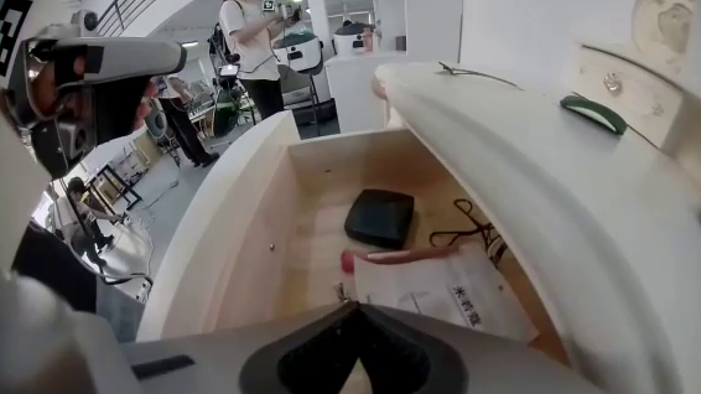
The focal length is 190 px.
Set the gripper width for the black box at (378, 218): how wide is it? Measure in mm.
68mm
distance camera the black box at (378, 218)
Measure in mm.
194mm
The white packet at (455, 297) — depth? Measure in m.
0.141m
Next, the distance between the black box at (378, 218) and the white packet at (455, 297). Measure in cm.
10.5cm
